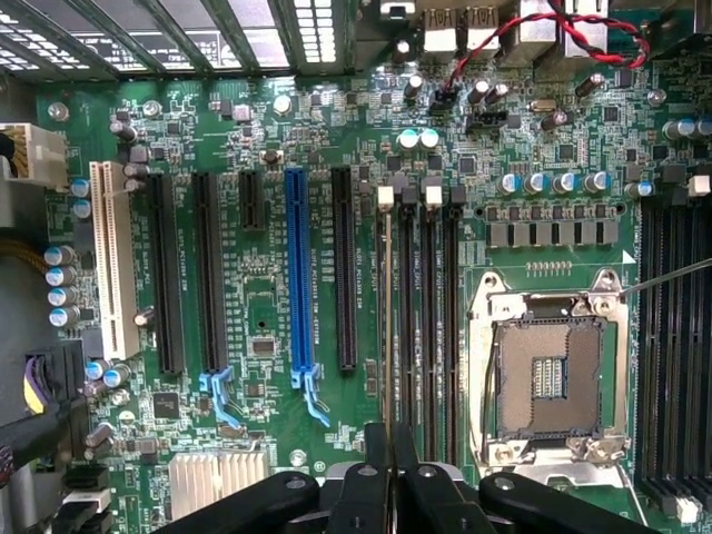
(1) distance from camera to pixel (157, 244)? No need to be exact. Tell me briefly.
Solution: I'd say 8 inches.
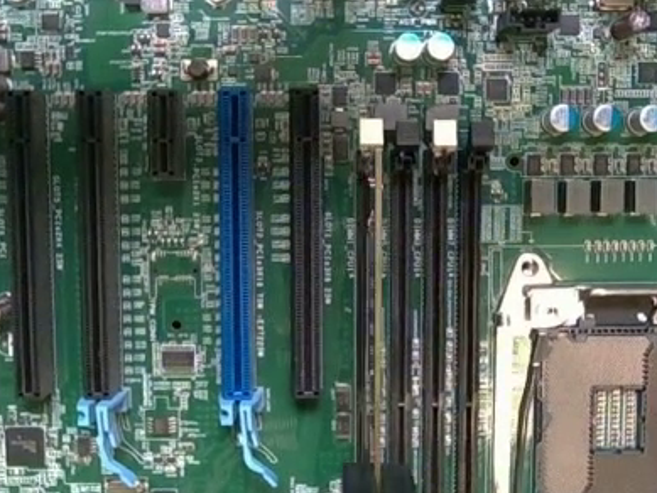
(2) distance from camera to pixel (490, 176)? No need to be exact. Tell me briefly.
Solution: I'd say 8 inches.
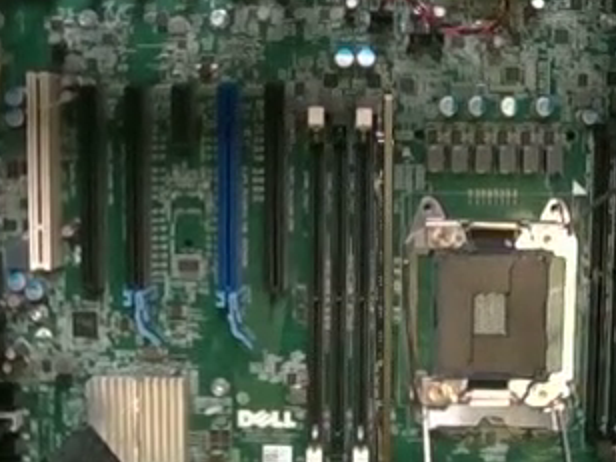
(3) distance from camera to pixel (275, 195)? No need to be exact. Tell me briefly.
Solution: I'd say 14 inches.
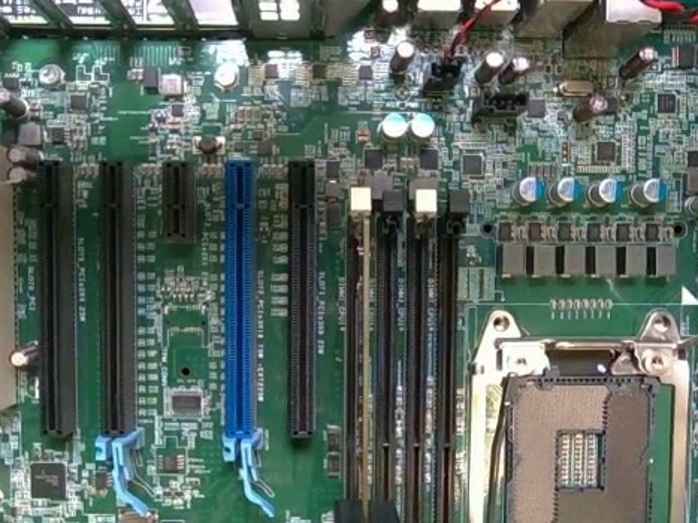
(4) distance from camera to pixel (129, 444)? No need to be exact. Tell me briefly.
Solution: I'd say 7 inches.
